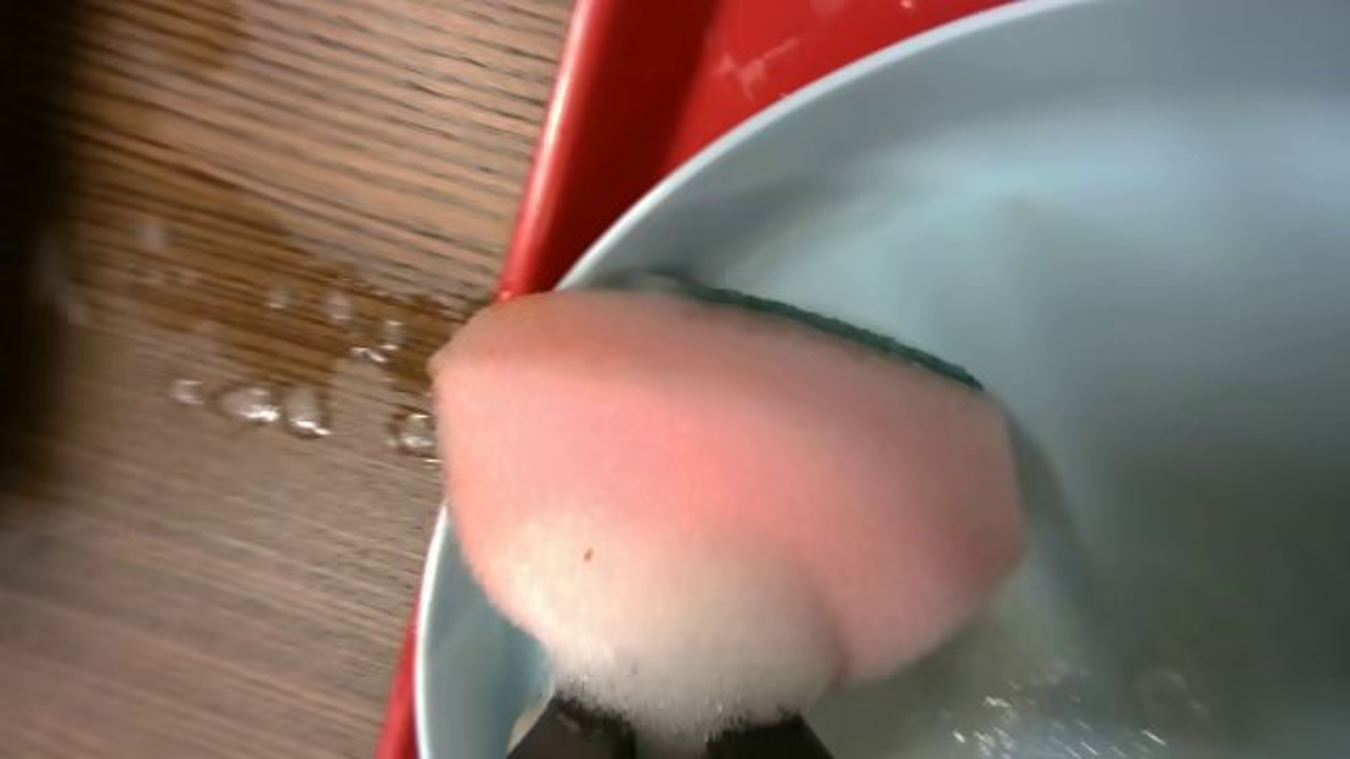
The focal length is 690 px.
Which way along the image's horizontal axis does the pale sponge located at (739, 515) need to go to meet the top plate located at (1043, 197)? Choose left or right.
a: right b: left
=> a
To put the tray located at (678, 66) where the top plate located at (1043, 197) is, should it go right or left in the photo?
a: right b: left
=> a
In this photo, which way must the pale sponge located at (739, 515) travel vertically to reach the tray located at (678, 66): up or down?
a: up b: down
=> a
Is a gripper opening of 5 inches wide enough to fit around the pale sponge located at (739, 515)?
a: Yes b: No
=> a
